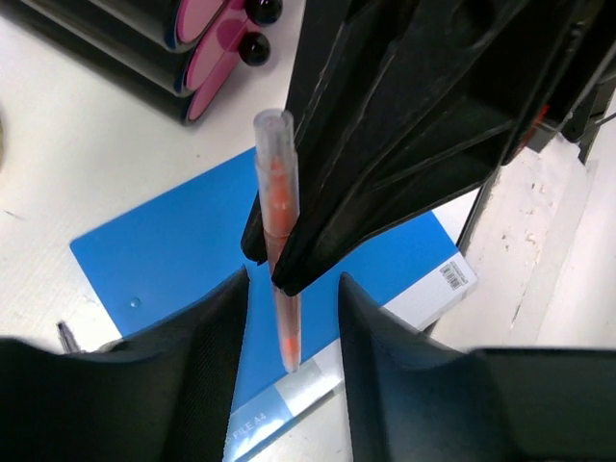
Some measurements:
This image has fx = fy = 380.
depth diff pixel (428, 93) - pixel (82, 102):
-0.260 metres
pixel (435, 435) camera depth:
0.040 metres
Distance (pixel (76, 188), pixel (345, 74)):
0.320 metres
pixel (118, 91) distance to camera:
0.346 metres
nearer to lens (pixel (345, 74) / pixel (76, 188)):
pixel (345, 74)
